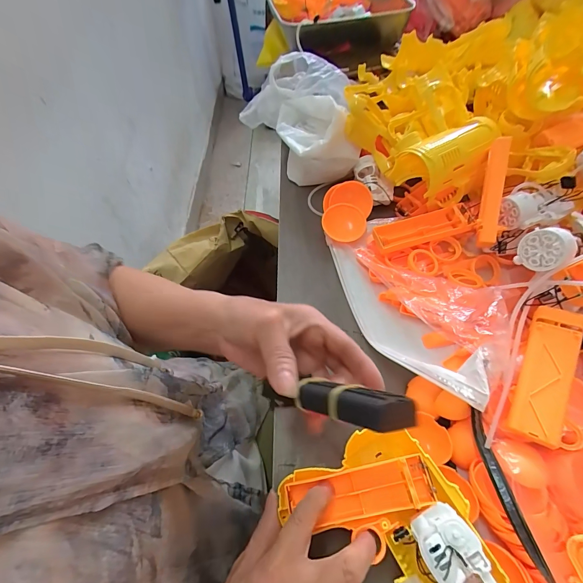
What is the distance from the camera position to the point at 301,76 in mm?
484

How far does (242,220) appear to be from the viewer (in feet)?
2.073

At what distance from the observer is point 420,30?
26.61 inches

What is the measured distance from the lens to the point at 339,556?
20.4cm

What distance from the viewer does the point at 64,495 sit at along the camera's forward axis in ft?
0.478

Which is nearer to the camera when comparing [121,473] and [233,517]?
[121,473]

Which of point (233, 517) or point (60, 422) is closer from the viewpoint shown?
point (60, 422)

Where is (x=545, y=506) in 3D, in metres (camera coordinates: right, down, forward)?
(0.179, 0.152, 0.220)

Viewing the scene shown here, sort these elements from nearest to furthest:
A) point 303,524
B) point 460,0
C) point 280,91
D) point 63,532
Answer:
point 63,532, point 303,524, point 280,91, point 460,0

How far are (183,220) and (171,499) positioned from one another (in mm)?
1145

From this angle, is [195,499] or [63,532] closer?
[63,532]

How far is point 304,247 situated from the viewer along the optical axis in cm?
40.4

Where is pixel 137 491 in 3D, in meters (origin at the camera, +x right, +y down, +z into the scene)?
(-0.090, 0.117, 0.183)

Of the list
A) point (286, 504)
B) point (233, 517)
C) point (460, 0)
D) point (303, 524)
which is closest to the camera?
point (303, 524)

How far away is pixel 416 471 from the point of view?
0.799 ft

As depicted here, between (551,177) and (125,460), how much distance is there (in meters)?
0.441

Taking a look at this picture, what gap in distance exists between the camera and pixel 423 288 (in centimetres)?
30.9

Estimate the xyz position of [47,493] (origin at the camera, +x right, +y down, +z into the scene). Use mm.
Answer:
(-111, 92, 141)

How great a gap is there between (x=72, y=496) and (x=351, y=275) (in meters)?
0.315

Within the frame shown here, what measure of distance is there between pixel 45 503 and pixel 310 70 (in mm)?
566

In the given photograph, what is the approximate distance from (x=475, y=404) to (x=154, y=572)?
0.242 m

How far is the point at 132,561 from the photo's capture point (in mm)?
167

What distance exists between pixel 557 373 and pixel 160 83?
2.720 ft
